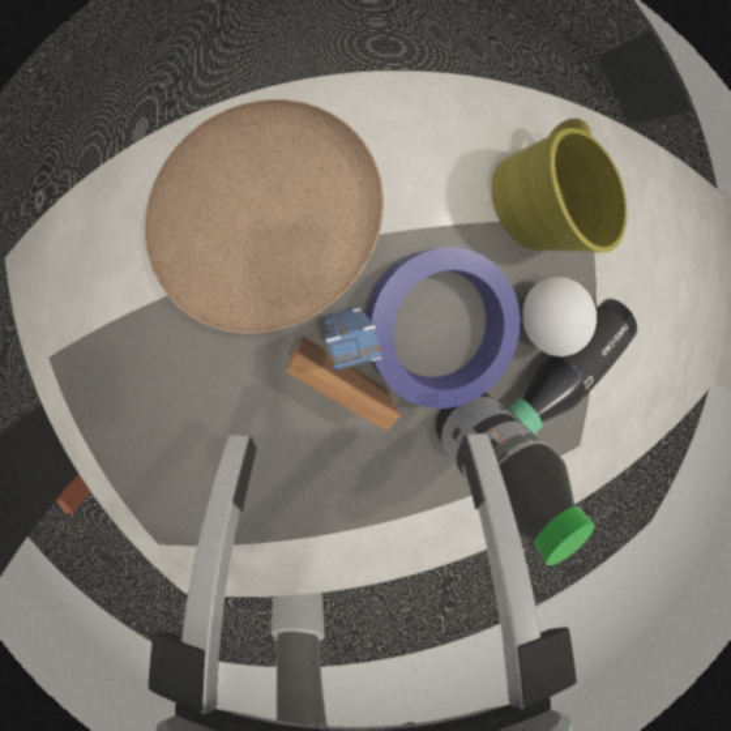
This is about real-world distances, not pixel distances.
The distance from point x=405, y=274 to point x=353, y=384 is 6.7 cm.
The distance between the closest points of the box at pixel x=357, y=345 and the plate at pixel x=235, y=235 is 0.5 cm.
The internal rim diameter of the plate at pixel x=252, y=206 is 14.8 cm.
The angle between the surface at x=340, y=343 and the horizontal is 2°.
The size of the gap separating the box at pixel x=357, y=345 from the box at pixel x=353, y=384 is 0.9 cm.
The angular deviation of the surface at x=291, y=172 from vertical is 90°.
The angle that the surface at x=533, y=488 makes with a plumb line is 28°.
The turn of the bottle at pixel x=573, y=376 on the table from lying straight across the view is 38°.
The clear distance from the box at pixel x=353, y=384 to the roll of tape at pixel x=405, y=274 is 0.6 cm.
